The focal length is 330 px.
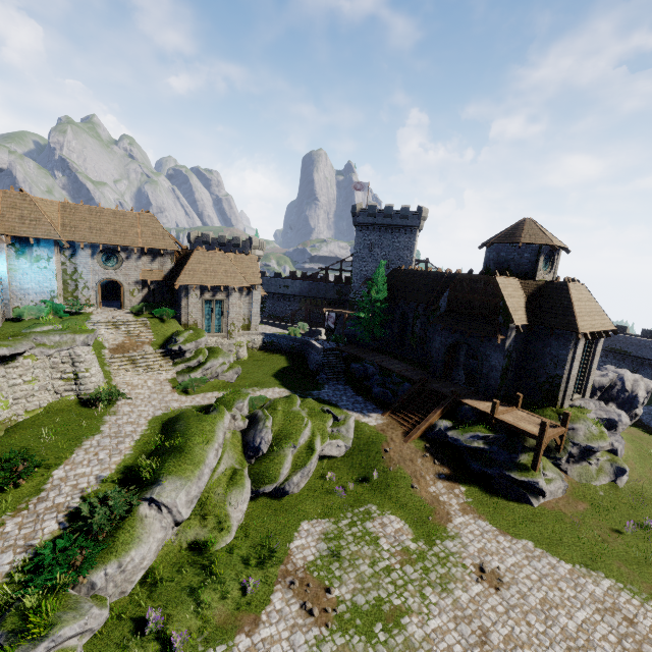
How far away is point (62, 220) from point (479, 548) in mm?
37611

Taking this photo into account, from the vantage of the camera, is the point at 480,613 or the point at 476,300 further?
the point at 476,300

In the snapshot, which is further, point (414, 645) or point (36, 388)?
point (36, 388)

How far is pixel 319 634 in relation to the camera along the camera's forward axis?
38.0ft

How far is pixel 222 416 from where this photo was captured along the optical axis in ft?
61.7

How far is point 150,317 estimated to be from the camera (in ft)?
98.7

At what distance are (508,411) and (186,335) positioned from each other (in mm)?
25515

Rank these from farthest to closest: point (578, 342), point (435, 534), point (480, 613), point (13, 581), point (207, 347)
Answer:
point (207, 347)
point (578, 342)
point (435, 534)
point (480, 613)
point (13, 581)

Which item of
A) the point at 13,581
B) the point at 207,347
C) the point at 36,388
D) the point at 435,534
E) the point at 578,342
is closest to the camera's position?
the point at 13,581

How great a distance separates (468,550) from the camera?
51.4ft

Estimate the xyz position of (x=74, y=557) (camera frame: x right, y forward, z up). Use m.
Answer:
(-8.38, 10.88, -7.74)

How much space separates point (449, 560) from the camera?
49.2 feet

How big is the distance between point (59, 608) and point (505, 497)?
69.1 feet

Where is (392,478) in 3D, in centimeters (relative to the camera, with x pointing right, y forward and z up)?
(404, 1973, -922)

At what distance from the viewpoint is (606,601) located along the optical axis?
13.7 metres

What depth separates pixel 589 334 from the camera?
23.7 metres

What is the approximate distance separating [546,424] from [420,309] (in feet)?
54.1

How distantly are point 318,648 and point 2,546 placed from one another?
11.4 m

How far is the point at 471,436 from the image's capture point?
68.5 feet

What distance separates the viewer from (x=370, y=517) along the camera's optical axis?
17.2 m

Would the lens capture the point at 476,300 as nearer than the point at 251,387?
Yes

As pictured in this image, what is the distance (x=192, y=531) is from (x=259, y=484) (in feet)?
13.0

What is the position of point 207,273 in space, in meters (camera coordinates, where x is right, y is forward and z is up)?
(-11.54, 31.69, 5.10)
